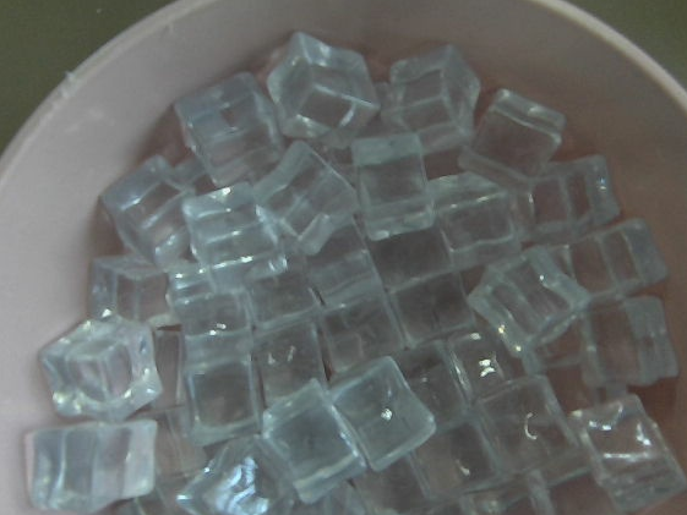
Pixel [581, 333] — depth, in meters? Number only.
0.169

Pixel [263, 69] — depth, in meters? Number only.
0.158

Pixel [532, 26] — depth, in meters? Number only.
0.141

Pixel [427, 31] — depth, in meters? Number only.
0.153

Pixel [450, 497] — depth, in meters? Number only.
0.171

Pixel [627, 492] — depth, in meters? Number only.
0.160

